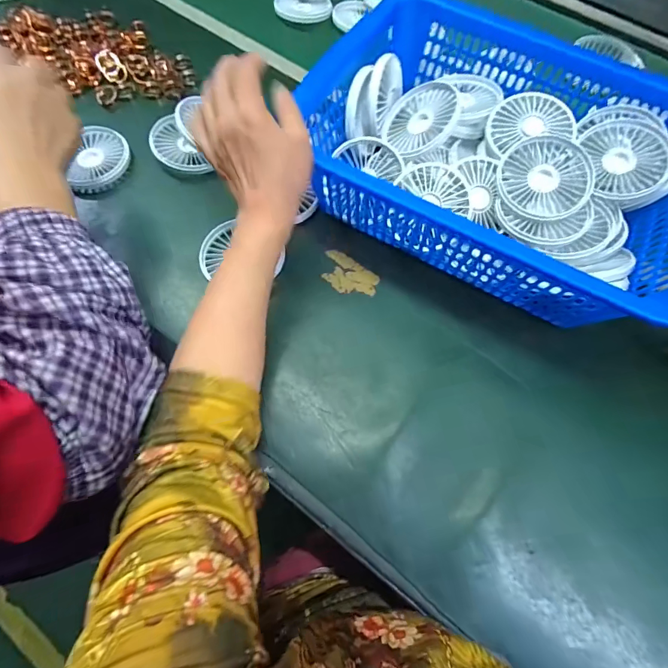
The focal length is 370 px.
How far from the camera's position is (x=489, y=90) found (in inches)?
16.87

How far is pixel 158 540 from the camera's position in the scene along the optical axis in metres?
0.195

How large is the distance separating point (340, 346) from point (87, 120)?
0.439m

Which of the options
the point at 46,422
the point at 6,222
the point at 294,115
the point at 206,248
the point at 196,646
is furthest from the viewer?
the point at 206,248

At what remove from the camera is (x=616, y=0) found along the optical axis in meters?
0.636

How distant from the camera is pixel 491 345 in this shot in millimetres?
389

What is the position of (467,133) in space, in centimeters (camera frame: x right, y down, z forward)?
(15.1, -22.7, 42.2)

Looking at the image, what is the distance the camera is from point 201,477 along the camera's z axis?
0.760 feet

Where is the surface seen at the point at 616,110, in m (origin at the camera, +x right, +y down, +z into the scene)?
(0.294, -0.232, 0.389)

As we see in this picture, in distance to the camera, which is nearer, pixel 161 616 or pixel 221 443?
pixel 161 616

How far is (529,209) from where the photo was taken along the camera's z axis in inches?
14.65

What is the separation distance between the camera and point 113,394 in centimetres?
24.5

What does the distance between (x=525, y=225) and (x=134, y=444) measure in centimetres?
39.7

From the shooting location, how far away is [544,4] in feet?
1.996

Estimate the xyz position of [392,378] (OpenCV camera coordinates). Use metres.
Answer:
(0.058, 0.044, 0.368)

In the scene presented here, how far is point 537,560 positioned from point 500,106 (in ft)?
1.447

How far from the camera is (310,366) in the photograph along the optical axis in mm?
369

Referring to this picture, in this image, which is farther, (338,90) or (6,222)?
(338,90)

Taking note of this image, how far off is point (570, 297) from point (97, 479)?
0.387 m

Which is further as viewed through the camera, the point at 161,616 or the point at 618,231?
the point at 618,231

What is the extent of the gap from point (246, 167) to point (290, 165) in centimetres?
3.5

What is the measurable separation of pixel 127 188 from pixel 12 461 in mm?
359

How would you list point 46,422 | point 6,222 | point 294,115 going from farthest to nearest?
point 294,115, point 6,222, point 46,422
